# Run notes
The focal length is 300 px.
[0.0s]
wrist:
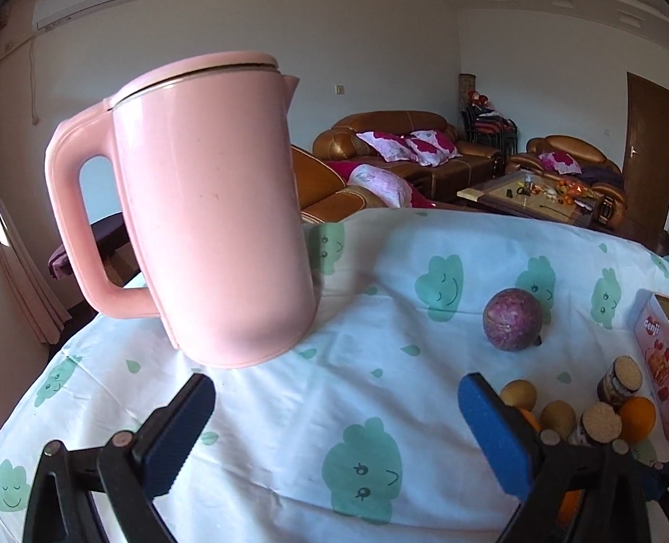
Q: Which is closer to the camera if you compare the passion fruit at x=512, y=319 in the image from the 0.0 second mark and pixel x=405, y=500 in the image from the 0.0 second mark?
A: pixel x=405, y=500 in the image from the 0.0 second mark
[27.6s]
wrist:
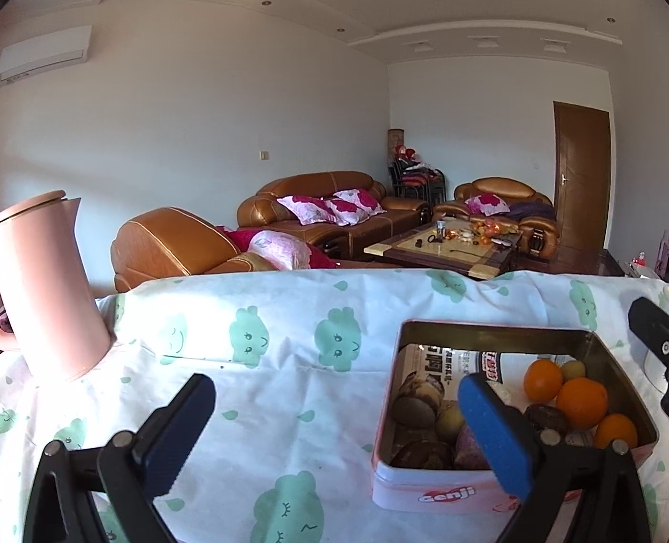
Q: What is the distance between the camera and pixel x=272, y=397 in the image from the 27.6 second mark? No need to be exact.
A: 0.23 metres
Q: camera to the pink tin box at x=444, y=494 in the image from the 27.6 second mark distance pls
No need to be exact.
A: 0.11 metres
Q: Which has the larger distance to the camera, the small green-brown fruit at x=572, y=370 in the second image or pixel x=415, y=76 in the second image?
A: pixel x=415, y=76 in the second image
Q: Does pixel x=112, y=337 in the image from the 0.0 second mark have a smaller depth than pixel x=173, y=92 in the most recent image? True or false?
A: true
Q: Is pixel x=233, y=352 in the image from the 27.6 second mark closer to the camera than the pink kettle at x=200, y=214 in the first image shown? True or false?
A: false
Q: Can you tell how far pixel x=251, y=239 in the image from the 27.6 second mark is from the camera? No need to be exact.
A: 1.38 metres
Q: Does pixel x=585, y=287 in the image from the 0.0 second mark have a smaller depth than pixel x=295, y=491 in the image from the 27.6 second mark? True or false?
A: false
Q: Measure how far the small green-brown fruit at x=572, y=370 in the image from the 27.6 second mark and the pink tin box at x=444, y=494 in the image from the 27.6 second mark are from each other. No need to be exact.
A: 0.17 metres
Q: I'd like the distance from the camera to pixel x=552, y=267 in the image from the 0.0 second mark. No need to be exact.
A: 0.22 metres
